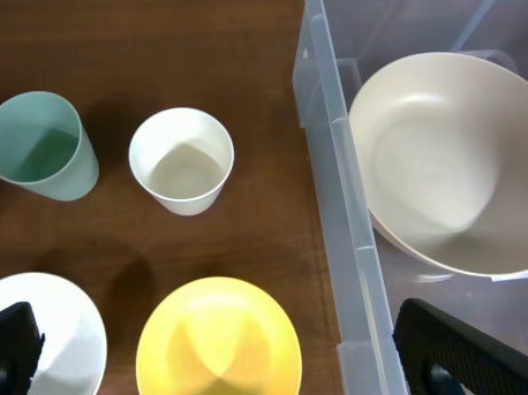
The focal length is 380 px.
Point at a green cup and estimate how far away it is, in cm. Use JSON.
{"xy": [37, 146], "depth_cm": 34.0}
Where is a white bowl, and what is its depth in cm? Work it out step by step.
Location: (475, 174)
Edge pixels: (448, 53), (497, 275)
Size in pixels = √((497 − 448)² + (275 − 53)²) = 227 px
Actual size ≈ 19.7 cm
Depth = focal length × actual size ÷ size in pixels = 380 × 19.7 ÷ 227 = 33.0 cm
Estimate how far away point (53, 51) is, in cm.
40.6
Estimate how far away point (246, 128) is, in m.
0.380
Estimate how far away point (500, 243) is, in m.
0.315
